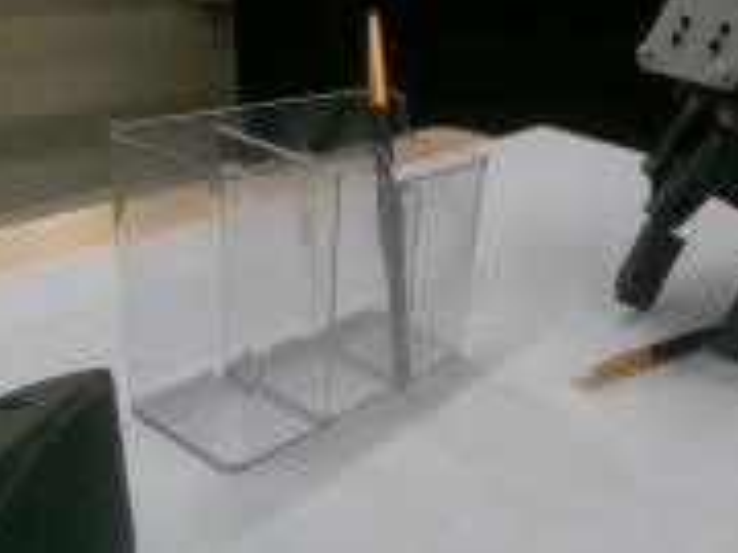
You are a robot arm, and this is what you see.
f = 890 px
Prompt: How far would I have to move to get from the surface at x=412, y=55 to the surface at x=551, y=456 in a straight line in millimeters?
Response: 1390 mm

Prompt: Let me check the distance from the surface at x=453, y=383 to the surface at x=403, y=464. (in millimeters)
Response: 61 mm

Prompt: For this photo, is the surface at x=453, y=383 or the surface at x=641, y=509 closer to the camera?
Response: the surface at x=641, y=509

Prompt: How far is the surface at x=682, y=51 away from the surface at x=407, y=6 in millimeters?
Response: 1304 mm

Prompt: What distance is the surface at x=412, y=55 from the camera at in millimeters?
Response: 1620 mm

